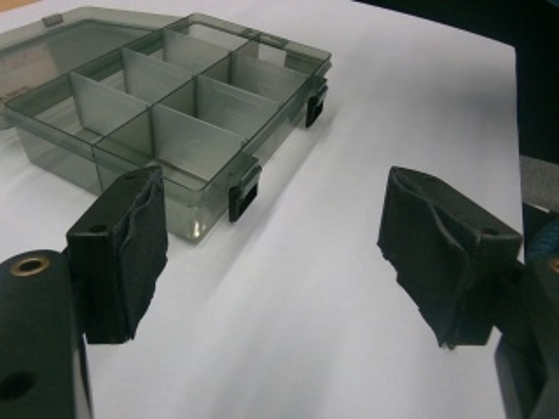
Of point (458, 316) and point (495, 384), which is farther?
point (495, 384)

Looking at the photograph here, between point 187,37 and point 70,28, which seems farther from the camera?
point 70,28

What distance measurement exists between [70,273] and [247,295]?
124 millimetres

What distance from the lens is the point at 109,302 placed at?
7.5 centimetres

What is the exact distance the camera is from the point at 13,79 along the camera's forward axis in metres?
0.285

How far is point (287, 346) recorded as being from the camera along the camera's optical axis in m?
0.172

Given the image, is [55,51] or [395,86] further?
[395,86]

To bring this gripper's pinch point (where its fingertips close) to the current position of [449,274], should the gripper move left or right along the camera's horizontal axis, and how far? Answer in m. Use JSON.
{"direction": "right", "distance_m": 0.035}

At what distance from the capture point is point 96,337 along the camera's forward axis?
7.7 centimetres

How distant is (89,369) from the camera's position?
5.83 inches

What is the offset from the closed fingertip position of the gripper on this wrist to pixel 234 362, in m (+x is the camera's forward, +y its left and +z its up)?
(0.051, 0.020, -0.064)

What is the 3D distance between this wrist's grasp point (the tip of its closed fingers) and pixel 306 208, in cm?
12.7

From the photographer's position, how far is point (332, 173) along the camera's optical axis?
0.878 feet

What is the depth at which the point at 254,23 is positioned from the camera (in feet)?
1.473

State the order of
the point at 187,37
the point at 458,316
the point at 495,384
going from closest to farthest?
the point at 458,316 → the point at 495,384 → the point at 187,37

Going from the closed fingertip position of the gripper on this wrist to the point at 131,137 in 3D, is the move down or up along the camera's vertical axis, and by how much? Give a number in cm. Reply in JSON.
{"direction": "up", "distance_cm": 4.4}

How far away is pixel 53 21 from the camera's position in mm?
357

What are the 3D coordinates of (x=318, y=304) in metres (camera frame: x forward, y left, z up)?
(0.190, -0.019, -0.047)

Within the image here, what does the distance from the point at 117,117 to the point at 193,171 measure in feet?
0.198

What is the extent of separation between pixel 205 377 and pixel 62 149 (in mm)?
143

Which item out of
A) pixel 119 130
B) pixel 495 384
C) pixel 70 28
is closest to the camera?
pixel 495 384

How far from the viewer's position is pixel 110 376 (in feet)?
0.489

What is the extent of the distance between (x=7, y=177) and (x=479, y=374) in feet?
0.896

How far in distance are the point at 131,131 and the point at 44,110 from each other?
6.4 centimetres

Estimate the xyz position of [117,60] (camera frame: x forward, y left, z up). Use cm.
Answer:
(26.1, 11.6, 10.7)

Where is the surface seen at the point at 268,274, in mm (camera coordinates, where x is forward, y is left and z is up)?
(198, 6, -34)
